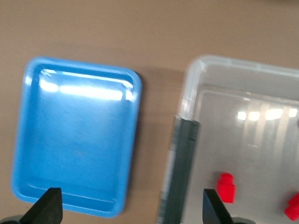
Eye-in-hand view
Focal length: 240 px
What's the camera depth reading for the blue tray at (x=74, y=135) in centimeters? Tell me briefly. Answer: The blue tray at (x=74, y=135) sits about 55.6 centimeters away.
Depth to the spot at (x=6, y=53), please. [centimeters] Tell me briefly. Answer: Around 56.4 centimeters.
Camera distance of the spot at (x=47, y=80) in centimeters? Tell me briefly. Answer: 55.6 centimeters.
Estimate the camera's range to the spot at (x=142, y=106). [centimeters] Tell me briefly. Answer: Roughly 54.2 centimeters from the viewpoint.
